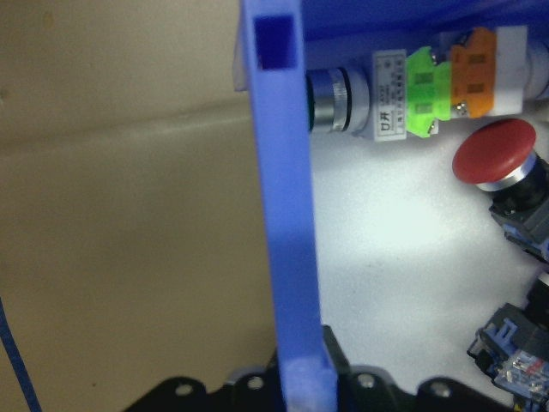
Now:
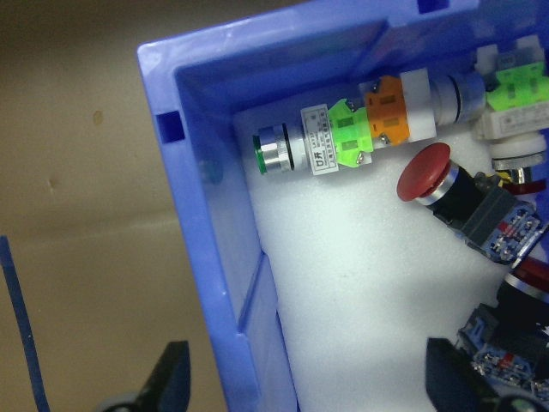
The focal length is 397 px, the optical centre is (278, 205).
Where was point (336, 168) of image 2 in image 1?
moved
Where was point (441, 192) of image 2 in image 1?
moved
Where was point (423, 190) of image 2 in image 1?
moved
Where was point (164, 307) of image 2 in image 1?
[127, 230]
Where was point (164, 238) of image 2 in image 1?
[124, 156]
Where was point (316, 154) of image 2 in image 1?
moved
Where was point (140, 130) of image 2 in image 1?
[94, 36]
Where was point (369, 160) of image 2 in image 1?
moved
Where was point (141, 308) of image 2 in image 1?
[102, 231]
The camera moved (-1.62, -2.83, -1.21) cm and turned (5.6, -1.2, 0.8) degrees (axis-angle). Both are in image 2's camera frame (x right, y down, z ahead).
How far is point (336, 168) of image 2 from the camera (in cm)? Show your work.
Match in image 1: it moved, so can't triangulate
Estimated depth ≈ 22.5 cm
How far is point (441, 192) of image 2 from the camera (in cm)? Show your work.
Match in image 1: it moved, so can't triangulate
Estimated depth ≈ 22.2 cm
